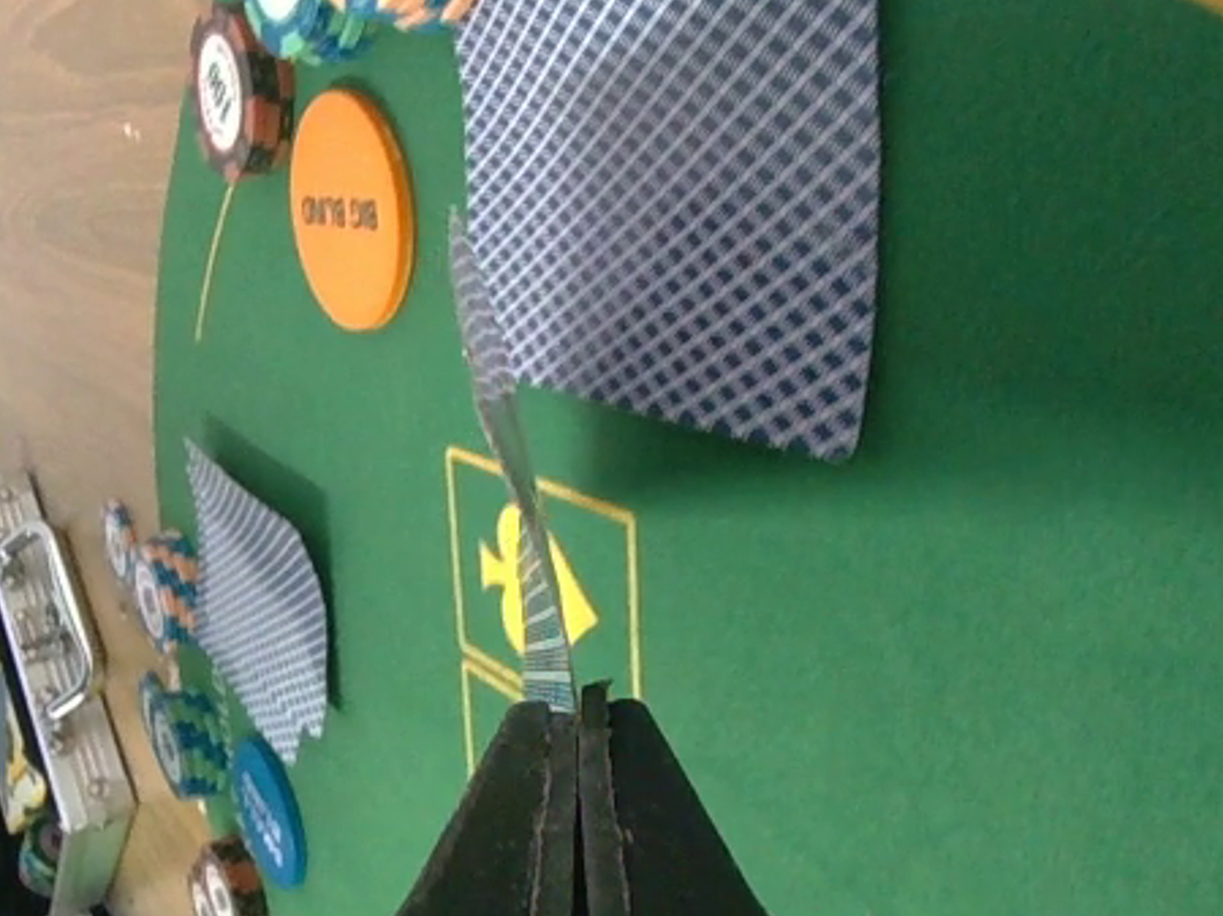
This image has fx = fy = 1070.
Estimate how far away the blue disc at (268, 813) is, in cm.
33.1
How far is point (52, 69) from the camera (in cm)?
40.8
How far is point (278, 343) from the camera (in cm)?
26.8
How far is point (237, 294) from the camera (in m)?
0.28
